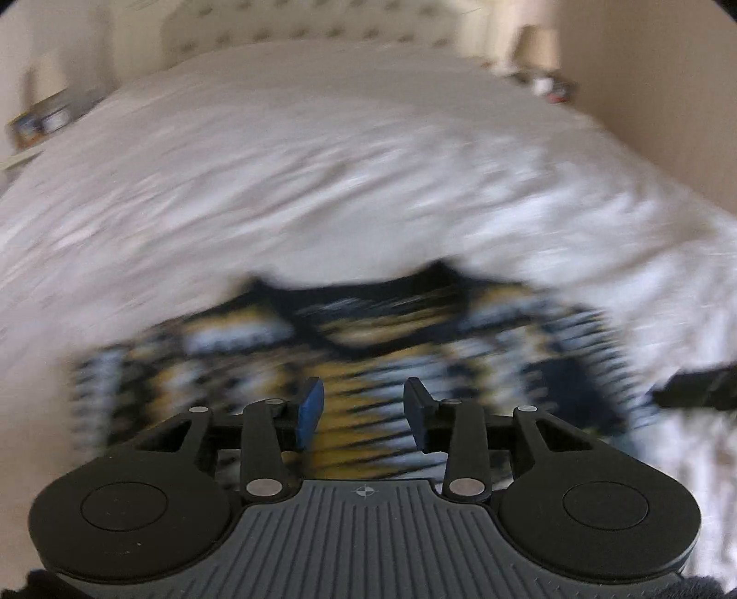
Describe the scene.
A dark patterned garment with tan or yellowish areas is spread out on a bed with pale, rumpled bedding. A headboard and bedside lamps are blurred in the background. The black jaws of a gripper, with blue tips, reach in from the bottom of the view.

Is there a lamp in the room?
Yes, there is a lamp in the background beside the bed.

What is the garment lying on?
The garment is lying on the pale bedding of a bed.

Distance of the tufted headboard at column 322, row 27 from the lens? A rough figure will do. Tell me briefly.
The depth is 1055 mm.

